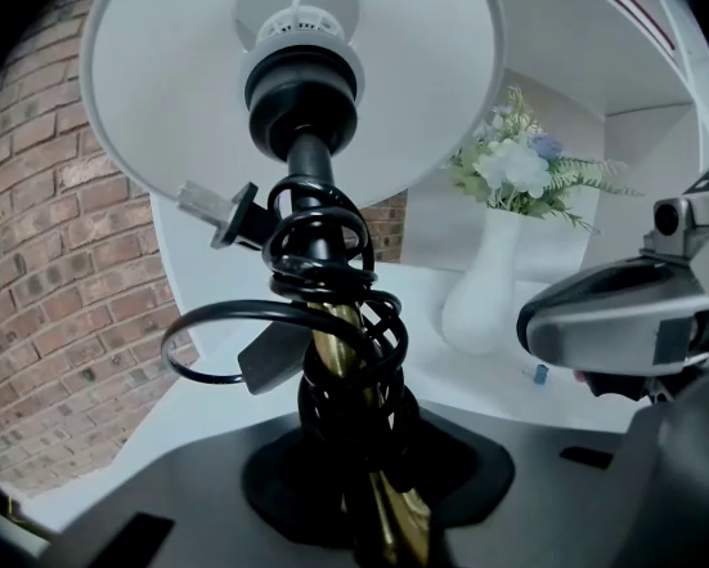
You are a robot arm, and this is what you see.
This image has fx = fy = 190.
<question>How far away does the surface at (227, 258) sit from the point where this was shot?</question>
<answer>In this image, the depth of the surface at (227, 258) is roughly 26.6 cm.</answer>
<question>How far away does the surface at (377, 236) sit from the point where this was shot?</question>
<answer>In this image, the depth of the surface at (377, 236) is roughly 76.6 cm.</answer>
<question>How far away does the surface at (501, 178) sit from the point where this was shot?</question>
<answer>In this image, the depth of the surface at (501, 178) is roughly 15.3 cm.</answer>
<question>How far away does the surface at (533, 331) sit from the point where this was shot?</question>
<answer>In this image, the depth of the surface at (533, 331) is roughly 5.8 cm.</answer>
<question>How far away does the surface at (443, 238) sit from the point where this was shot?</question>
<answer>In this image, the depth of the surface at (443, 238) is roughly 76.1 cm.</answer>
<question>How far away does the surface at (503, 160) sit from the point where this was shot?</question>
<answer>In this image, the depth of the surface at (503, 160) is roughly 13.8 cm.</answer>
